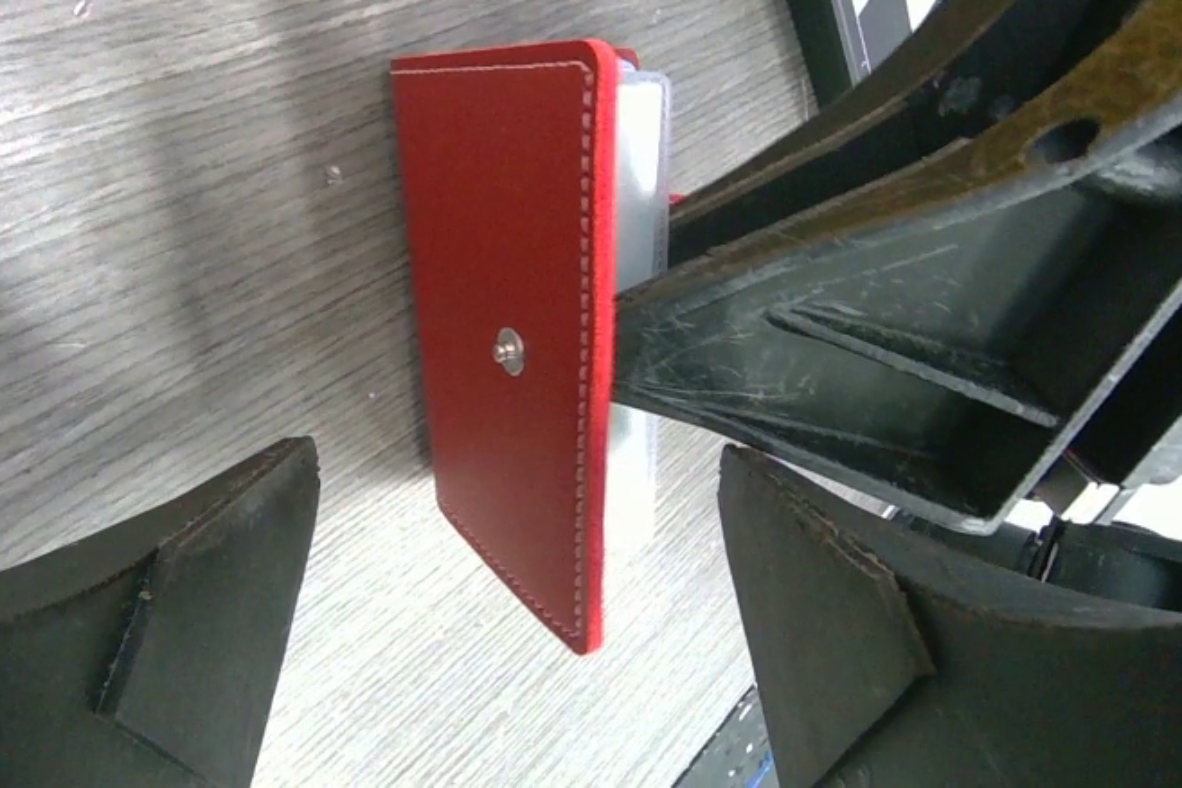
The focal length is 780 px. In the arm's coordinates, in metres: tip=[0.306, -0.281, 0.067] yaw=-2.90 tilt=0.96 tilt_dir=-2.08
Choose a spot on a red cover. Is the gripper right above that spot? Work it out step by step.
Red cover: at (504, 108)
Going straight down, the gripper lands at: (512, 453)
Error right in the picture ≈ -0.002 m
Error up in the picture ≈ 0.063 m
Picture right, in the arm's axes = (cos(yaw), sin(yaw)) = (cos(-2.90), sin(-2.90)) = (-0.971, -0.239)
Picture up, in the arm's axes = (-sin(yaw), cos(yaw)) = (0.239, -0.971)
Move = error right × picture right + error up × picture up = -0.002 × (-0.971, -0.239) + 0.063 × (0.239, -0.971) = (0.017, -0.061) m
New position = tip + move = (0.306, -0.281) + (0.017, -0.061) = (0.323, -0.342) m
Distance to move = √(0.017² + (-0.061)²) = 0.063 m
Lined up (within 0.02 m)? 0.063 ≥ 0.02, so no
